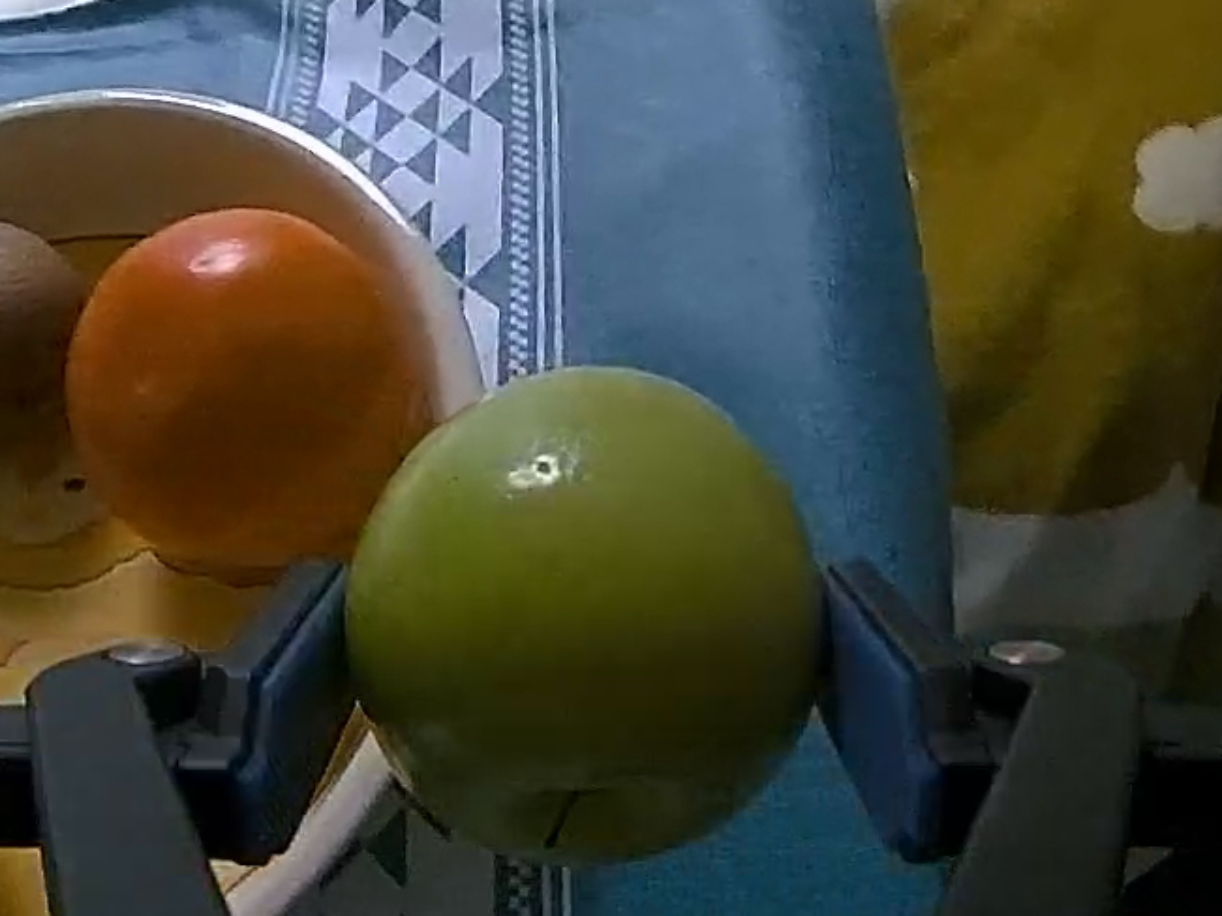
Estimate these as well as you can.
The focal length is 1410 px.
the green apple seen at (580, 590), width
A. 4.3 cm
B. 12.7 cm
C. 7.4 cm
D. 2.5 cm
A
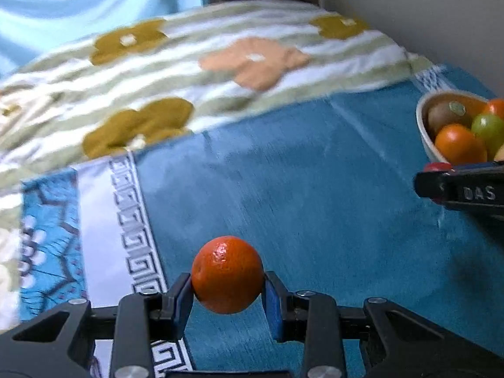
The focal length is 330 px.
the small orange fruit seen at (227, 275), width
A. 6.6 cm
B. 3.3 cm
B
